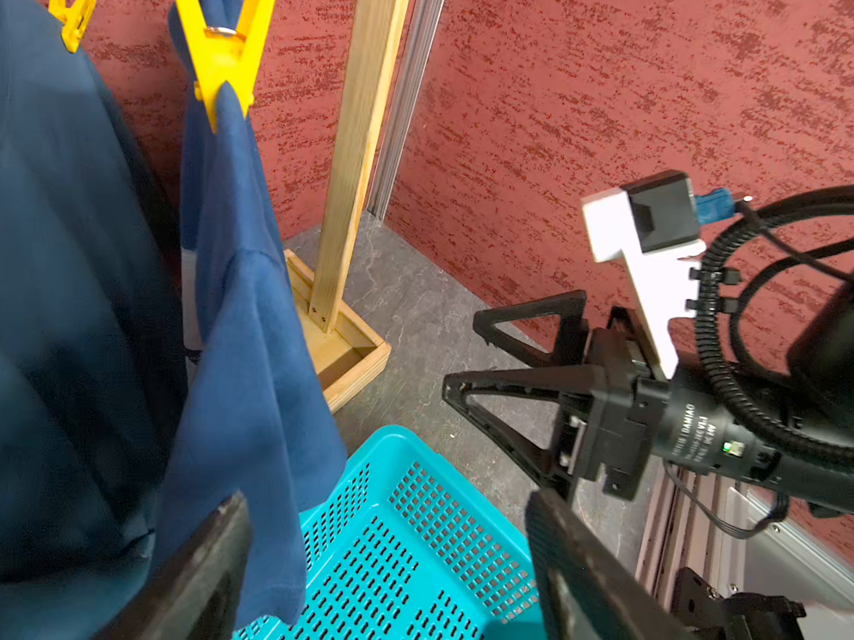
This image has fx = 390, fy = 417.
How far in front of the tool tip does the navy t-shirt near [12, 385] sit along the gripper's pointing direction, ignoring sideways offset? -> The navy t-shirt near [12, 385] is 9.9 centimetres ahead.
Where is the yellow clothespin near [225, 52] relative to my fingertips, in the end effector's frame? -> Go 4.8 centimetres left, 9.5 centimetres up and 6.9 centimetres forward.
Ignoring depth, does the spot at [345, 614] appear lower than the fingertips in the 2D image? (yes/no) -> Yes.
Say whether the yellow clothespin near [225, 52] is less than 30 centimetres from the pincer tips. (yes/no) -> Yes
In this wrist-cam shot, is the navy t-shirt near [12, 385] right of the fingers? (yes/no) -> No
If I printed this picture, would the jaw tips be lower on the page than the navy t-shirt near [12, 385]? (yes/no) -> Yes.
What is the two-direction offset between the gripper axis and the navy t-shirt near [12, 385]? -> In the end effector's frame, pointing the fingers straight at the navy t-shirt near [12, 385] calls for a shift of 19.7 centimetres left and 4.6 centimetres down.
